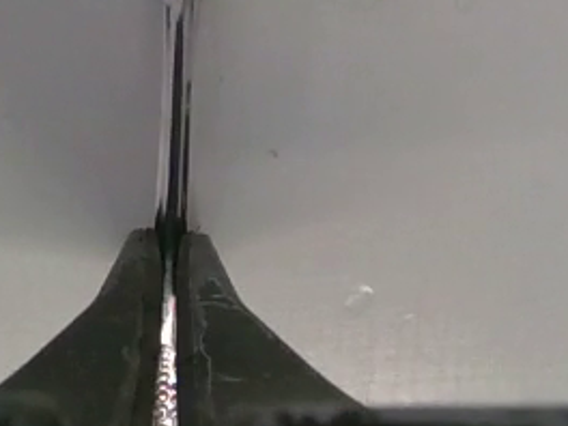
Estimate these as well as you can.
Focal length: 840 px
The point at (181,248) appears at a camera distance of 14 cm.
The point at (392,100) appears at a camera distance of 15 cm.
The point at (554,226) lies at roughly 16 cm from the camera.
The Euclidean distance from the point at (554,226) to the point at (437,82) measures 4 cm.
